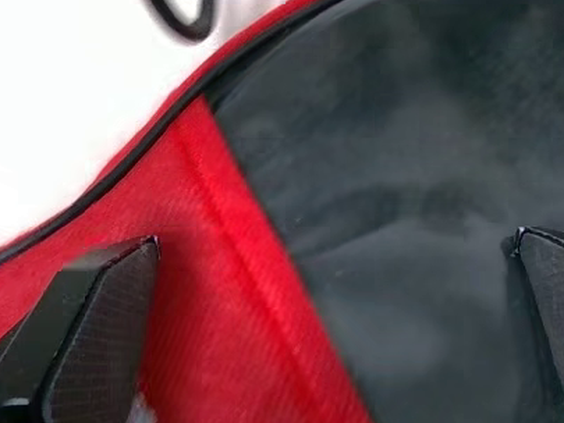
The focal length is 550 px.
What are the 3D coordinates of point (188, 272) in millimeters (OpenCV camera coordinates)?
(-18, 12, 106)

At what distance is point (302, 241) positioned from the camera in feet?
0.330

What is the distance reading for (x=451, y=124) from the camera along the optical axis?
11.0 centimetres

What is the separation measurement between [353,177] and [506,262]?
0.107 feet

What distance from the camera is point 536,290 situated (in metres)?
0.094

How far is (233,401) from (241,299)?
0.059 ft

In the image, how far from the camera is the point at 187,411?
97 mm

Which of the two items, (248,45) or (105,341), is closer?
(105,341)

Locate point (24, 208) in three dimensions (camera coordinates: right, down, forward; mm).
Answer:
(-58, -1, 124)

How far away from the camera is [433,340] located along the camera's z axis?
0.095 metres

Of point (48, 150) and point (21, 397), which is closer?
point (21, 397)

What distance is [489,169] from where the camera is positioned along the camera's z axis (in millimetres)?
107

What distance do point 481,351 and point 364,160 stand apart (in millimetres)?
40

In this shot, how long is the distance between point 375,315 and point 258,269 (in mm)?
23

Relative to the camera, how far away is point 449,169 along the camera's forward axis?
107 mm

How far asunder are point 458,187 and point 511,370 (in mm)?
35

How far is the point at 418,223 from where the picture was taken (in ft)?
0.340

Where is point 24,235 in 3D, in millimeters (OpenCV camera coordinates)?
(-55, 5, 116)

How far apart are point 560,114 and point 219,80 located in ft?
0.233

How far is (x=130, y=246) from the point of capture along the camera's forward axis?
88 millimetres
